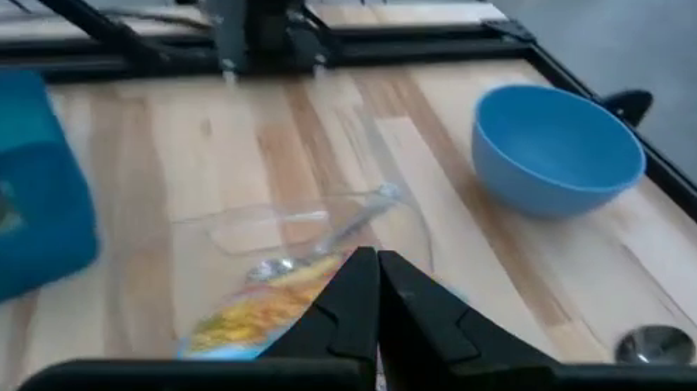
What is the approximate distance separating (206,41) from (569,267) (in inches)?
18.30

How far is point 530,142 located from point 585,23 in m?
3.067

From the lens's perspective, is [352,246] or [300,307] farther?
[352,246]

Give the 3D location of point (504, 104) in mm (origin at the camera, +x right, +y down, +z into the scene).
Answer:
(156, -91, 460)

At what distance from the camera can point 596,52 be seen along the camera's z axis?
273.8 cm

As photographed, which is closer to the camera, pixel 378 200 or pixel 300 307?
pixel 300 307

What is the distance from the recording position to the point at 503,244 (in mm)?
407

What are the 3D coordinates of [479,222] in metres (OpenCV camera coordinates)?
(0.119, 0.025, 0.422)

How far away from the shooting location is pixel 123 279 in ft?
1.099

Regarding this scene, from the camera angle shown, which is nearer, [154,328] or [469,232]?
[154,328]

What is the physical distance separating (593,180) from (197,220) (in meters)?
0.365

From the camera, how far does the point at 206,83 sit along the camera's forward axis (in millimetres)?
518

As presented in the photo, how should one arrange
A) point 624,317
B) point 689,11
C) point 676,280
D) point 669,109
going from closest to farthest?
point 624,317 → point 676,280 → point 669,109 → point 689,11

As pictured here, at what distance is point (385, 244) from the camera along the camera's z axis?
15.37 inches

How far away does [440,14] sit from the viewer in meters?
0.704

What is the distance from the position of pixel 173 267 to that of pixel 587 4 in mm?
3700

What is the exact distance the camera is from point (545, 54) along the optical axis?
637 millimetres

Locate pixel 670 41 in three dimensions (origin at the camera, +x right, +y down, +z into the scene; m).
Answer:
(2.077, -0.994, 2.975)

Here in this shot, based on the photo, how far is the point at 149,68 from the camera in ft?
1.653

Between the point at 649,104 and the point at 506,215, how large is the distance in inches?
11.38

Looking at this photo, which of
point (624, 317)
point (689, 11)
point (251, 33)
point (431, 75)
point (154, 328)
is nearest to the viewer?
point (154, 328)

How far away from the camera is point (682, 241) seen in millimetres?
437

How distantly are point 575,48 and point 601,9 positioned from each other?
770 millimetres
